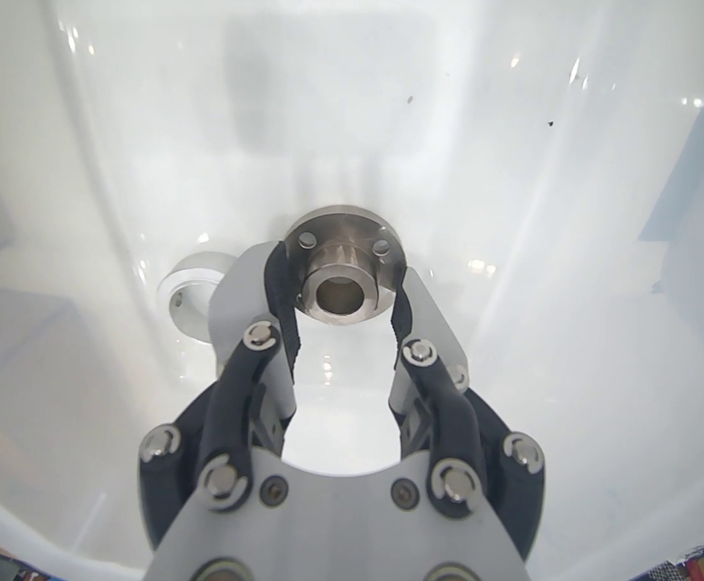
Give me the depth of point (489, 92). Answer in inches.
Approx. 4 inches
Give me the depth of point (224, 344). Answer in inches.
Approx. 4 inches
Give me the depth of point (663, 335). Answer in inches.
Approx. 6 inches
Give me the depth of point (483, 210). Answer in inches.
Approx. 5 inches
Give me the depth of point (139, 26). Answer in inches.
Approx. 3 inches
Give me the depth of point (132, 321). Answer in inches.
Approx. 6 inches
What distance is point (393, 208) from the camera at in inches?
Approx. 5 inches
